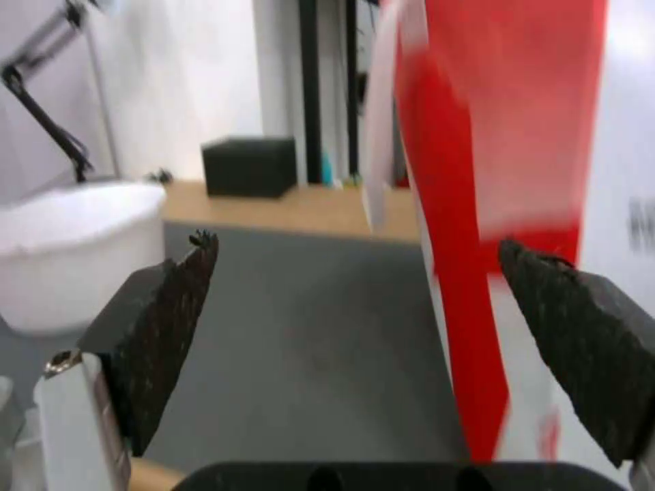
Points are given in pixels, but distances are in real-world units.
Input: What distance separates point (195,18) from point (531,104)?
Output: Roughly 917 mm
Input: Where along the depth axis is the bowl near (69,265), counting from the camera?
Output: Roughly 371 mm
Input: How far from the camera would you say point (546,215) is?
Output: Roughly 160 mm
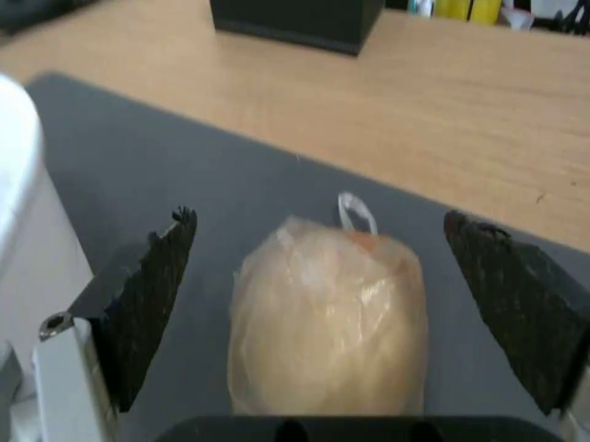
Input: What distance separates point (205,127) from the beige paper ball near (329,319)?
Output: Roughly 217 mm
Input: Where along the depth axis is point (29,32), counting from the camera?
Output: Roughly 441 mm
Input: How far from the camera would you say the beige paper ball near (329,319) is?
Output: Roughly 101 mm
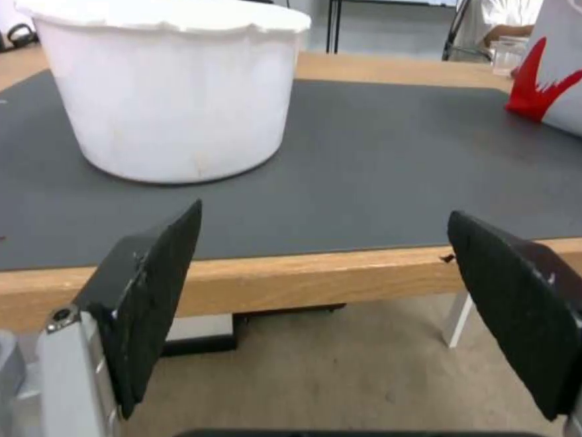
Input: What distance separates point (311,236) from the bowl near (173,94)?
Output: Roughly 127 mm
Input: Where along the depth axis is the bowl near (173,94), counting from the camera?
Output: Roughly 236 mm
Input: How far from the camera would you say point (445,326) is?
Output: Roughly 1229 mm
